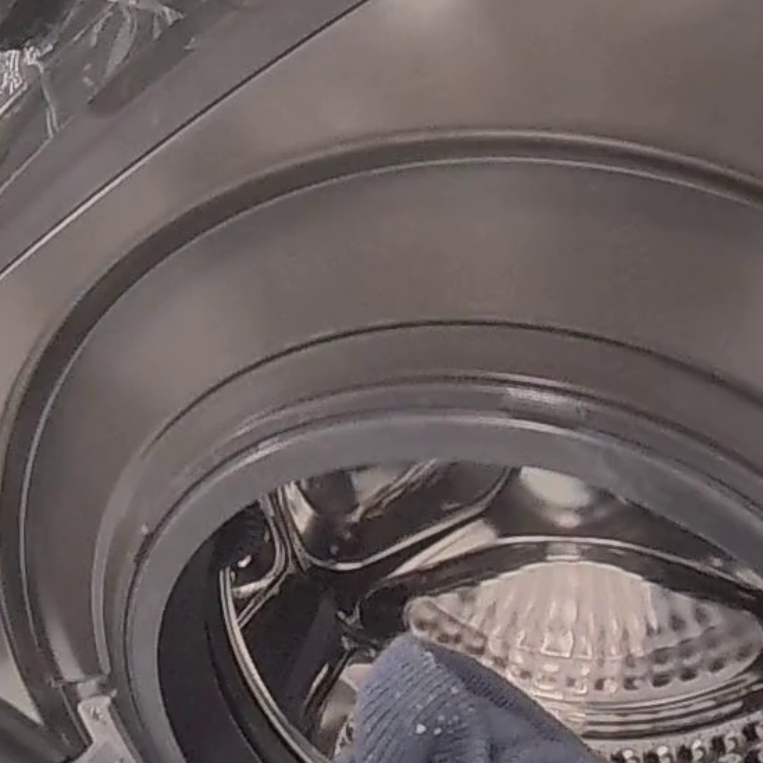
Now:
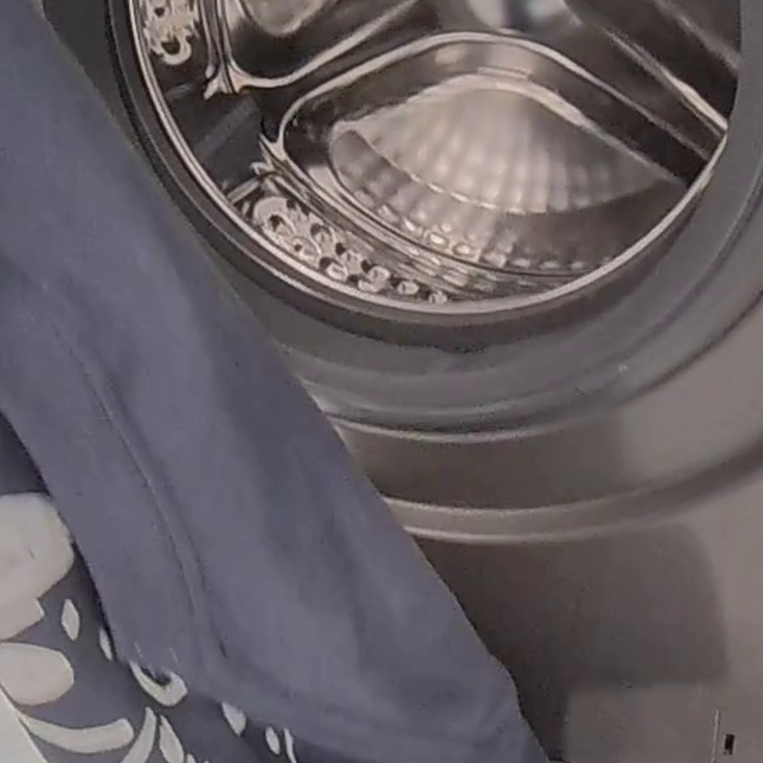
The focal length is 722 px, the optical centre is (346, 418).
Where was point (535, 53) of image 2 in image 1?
[609, 546]
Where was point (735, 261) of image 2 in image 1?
out of view
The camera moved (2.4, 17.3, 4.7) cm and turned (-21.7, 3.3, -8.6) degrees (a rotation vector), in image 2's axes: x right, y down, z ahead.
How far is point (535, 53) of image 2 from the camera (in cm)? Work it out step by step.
Match in image 1: (609, 546)
Lens distortion: too large to triangulate
Depth: about 46.8 cm
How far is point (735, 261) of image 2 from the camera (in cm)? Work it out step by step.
Match in image 1: out of view, so can't triangulate
Depth: about 22.4 cm
